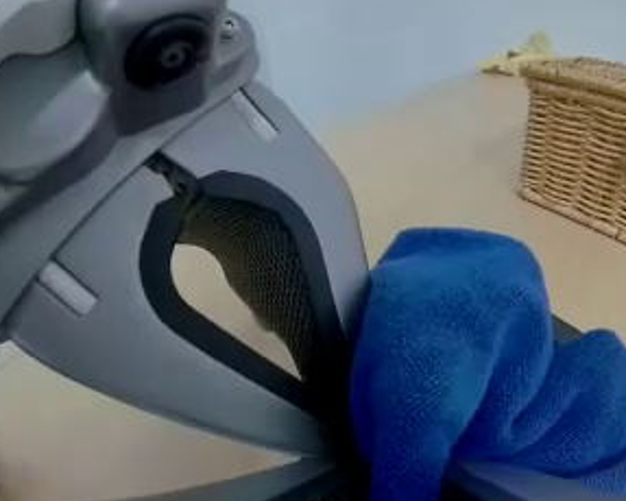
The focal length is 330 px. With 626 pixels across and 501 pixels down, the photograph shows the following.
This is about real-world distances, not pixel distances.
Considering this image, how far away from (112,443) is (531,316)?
0.210 m

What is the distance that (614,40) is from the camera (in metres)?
0.431

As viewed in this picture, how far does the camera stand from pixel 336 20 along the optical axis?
90.4 cm

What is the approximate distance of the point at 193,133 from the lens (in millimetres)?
85

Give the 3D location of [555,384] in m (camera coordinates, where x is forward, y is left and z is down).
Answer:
(0.082, -0.077, 0.043)

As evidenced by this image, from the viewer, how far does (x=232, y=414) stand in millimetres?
79

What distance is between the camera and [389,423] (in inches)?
3.29

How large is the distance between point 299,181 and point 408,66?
3.111 ft

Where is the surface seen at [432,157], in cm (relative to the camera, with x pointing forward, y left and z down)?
(31.2, -11.5, -9.6)

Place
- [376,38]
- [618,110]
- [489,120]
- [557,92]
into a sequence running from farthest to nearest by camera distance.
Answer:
1. [376,38]
2. [489,120]
3. [557,92]
4. [618,110]

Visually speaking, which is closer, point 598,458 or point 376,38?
point 598,458

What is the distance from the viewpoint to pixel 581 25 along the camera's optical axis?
47.0 centimetres

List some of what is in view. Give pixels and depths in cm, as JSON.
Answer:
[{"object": "bunched blue cloth", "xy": [461, 358], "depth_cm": 8.6}]

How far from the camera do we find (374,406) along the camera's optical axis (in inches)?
3.53

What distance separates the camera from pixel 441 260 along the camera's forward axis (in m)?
0.110

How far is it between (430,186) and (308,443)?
0.775 feet

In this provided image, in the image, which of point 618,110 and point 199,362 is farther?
point 618,110

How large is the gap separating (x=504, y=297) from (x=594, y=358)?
1.59 inches
